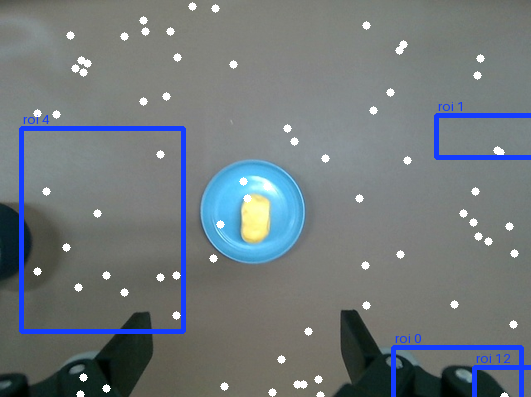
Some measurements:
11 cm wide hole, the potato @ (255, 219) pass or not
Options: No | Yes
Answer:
Yes
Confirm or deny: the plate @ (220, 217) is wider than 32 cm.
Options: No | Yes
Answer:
No
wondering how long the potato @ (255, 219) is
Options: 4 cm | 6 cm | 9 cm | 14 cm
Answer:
9 cm
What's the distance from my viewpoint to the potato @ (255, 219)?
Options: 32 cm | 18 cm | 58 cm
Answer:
58 cm
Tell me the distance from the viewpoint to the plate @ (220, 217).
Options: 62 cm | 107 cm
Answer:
62 cm
